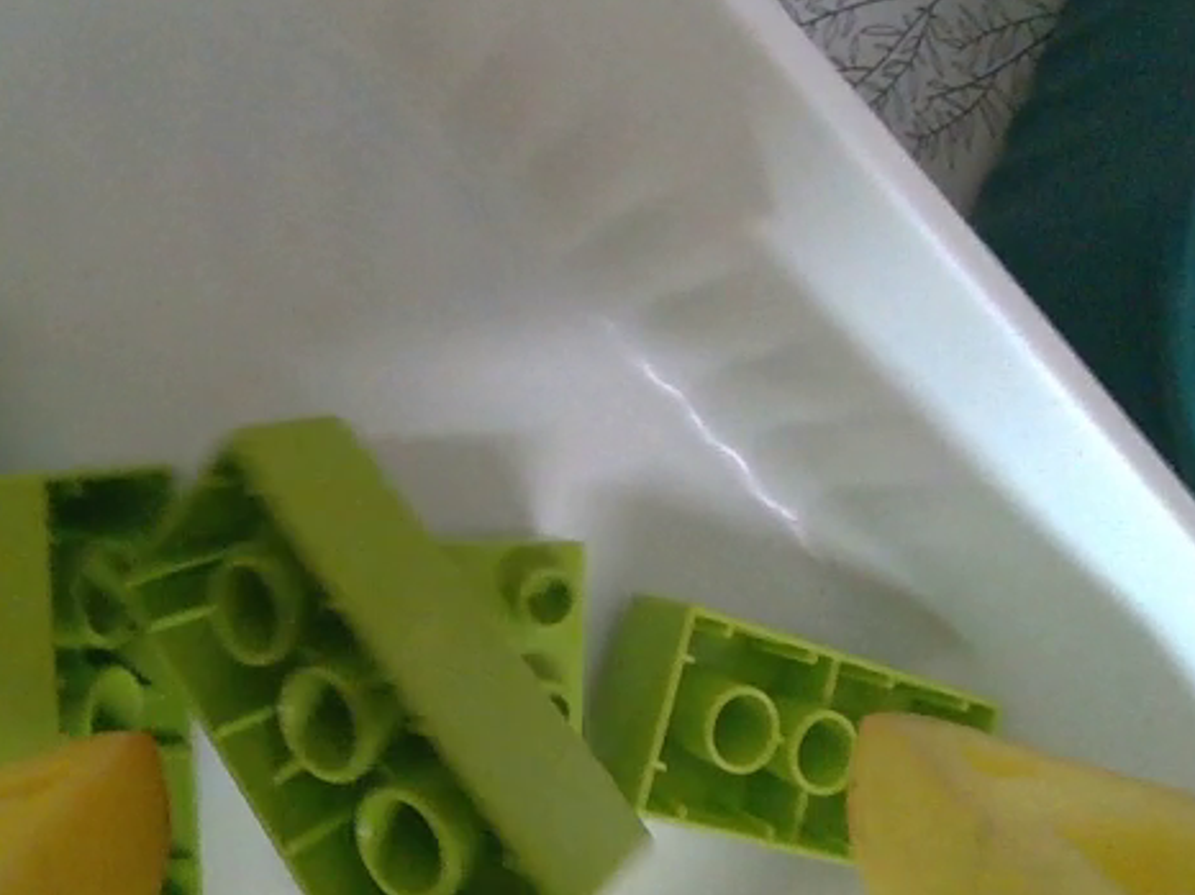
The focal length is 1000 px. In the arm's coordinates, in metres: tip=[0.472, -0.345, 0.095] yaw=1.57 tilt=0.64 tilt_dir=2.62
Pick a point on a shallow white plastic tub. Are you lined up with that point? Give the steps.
Shallow white plastic tub: pixel (432, 101)
Spot straight below the gripper: (468, 747)
Gap right in the image ≈ 0.010 m, ignoring height (the point only appears left of the landing spot because of the viewpoint)
Gap up in the image ≈ 0.089 m
Image right, in the arm's axes = (cos(yaw), sin(yaw)) = (cos(1.57), sin(1.57)) = (0.001, 1.000)
Image up, in the arm's axes = (-sin(yaw), cos(yaw)) = (-1.000, 0.001)
Move = gap right * image right + gap up * image up = 0.010 * (0.001, 1.000) + 0.089 * (-1.000, 0.001) = (-0.089, 0.010) m
New position = tip + move = (0.472, -0.345) + (-0.089, 0.010) = (0.383, -0.335) m
Distance to move = sqrt((-0.089)^2 + 0.010^2) = 0.090 m
Lined up (within 0.02 m)? 0.090 >= 0.02, so no
